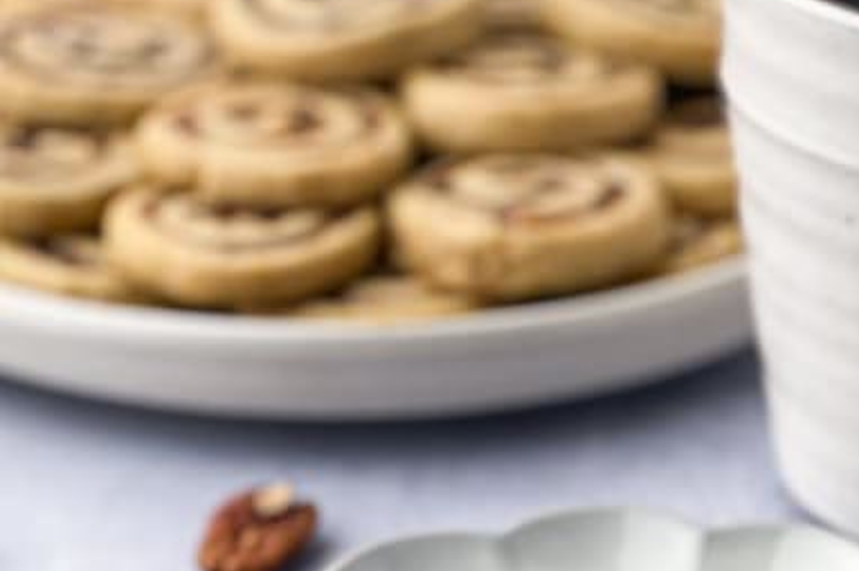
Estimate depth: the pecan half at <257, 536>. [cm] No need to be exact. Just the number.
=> 57
